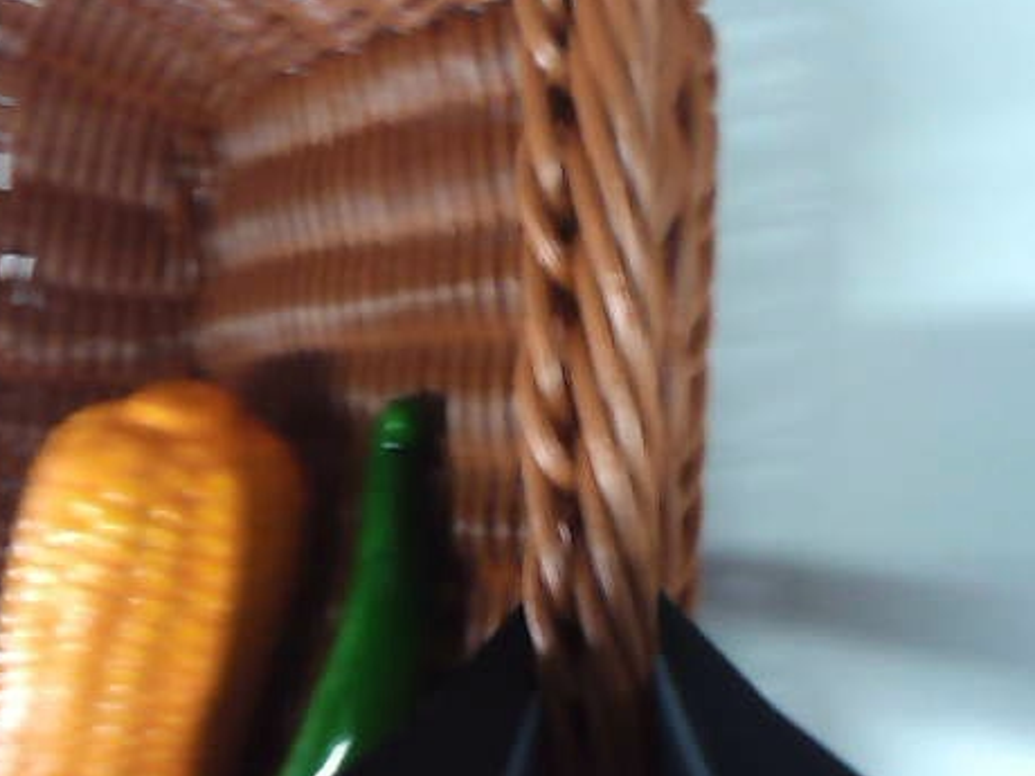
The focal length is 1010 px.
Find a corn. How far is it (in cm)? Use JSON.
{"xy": [131, 601], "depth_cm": 19.8}
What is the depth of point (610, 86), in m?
0.107
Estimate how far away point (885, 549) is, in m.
0.191
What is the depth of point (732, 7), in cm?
21.7
